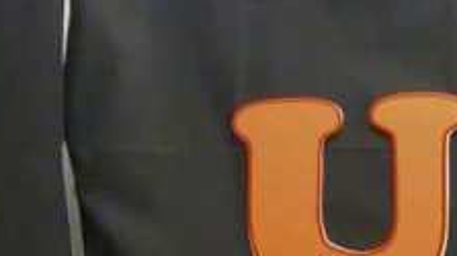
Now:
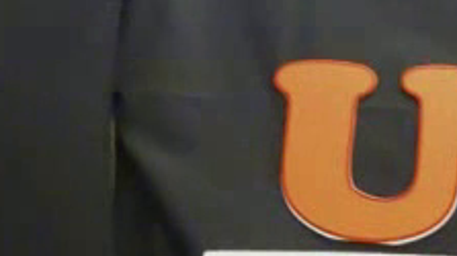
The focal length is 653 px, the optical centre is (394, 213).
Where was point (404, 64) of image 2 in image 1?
[372, 95]
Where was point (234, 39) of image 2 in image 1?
[188, 84]
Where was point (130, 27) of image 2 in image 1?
[81, 78]
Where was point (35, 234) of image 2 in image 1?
out of view
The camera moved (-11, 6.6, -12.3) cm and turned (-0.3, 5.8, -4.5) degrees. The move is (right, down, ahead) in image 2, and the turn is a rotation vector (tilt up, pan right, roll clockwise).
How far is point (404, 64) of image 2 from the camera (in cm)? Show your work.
In image 1: (372, 95)
Lens distortion: too large to triangulate
Depth by eye: about 92.9 cm
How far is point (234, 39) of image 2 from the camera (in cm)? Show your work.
In image 1: (188, 84)
Lens distortion: too large to triangulate
Depth by eye: about 96.0 cm
